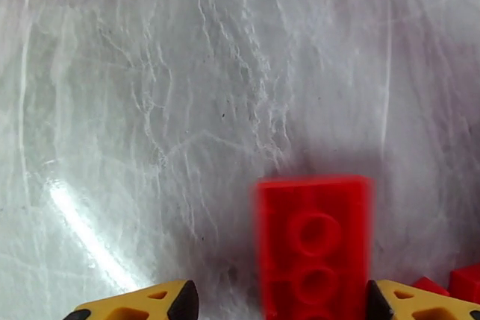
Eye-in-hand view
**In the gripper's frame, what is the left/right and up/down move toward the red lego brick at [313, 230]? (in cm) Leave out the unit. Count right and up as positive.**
(+0.8, +2.4)

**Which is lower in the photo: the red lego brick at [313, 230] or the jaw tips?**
the jaw tips

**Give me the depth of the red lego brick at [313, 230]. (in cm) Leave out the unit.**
8.4

